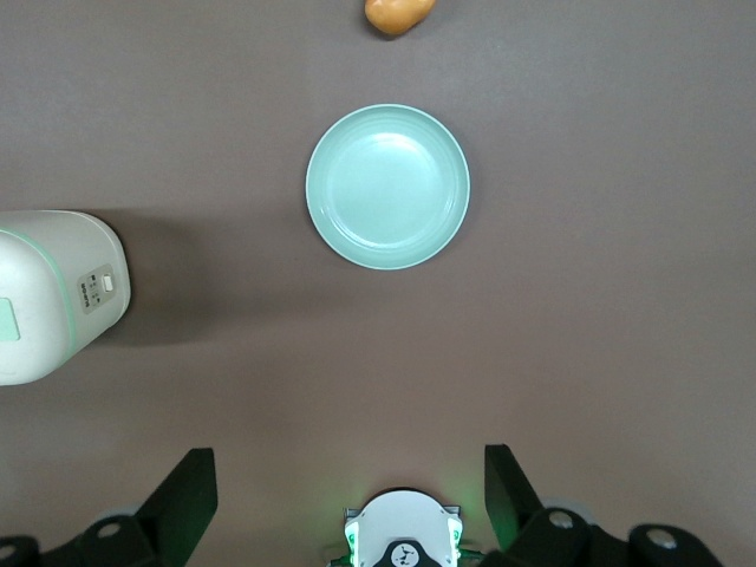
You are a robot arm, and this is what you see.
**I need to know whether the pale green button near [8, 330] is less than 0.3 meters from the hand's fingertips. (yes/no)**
no

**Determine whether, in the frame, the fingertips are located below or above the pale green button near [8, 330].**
below

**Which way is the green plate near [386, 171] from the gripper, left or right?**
right

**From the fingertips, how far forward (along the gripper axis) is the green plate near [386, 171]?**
425 millimeters

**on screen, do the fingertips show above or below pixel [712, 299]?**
below

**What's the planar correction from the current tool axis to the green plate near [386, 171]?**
12 millimeters to the right, 138 millimeters up

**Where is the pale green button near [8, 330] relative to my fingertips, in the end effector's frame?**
350 millimeters to the left, 26 millimeters down, 274 millimeters forward

